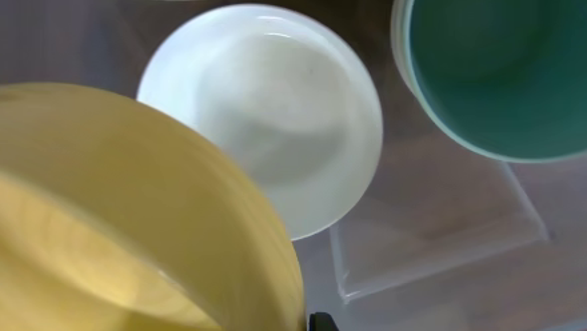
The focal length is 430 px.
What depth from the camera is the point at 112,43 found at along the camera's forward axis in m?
0.259

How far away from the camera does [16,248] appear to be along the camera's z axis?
12.4cm

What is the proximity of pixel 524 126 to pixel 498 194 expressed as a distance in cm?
13.1

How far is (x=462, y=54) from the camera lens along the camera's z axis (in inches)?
8.63

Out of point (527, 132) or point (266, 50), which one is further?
point (266, 50)

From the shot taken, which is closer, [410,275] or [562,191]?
[562,191]

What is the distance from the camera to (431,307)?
0.303 meters

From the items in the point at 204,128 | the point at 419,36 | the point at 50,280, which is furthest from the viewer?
the point at 204,128

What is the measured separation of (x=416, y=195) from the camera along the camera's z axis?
27.3 centimetres

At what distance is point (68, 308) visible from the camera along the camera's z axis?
0.132 m

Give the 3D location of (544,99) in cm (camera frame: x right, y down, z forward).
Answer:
(9.6, -2.5, 16.1)

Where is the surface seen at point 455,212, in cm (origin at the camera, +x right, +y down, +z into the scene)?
(10.5, 3.1, 27.4)

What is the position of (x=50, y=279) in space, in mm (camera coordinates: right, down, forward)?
(-72, 34, 129)

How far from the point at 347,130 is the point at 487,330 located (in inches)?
7.49

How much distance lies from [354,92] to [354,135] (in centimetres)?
2.3

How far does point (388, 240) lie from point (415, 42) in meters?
0.131

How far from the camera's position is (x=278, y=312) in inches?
3.06

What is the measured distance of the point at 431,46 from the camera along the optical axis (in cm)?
22.2

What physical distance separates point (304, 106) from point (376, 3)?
0.220 feet

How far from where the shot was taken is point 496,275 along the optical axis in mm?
288

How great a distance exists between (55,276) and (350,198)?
0.150m

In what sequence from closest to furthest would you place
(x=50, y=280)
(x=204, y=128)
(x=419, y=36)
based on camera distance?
(x=50, y=280) < (x=419, y=36) < (x=204, y=128)
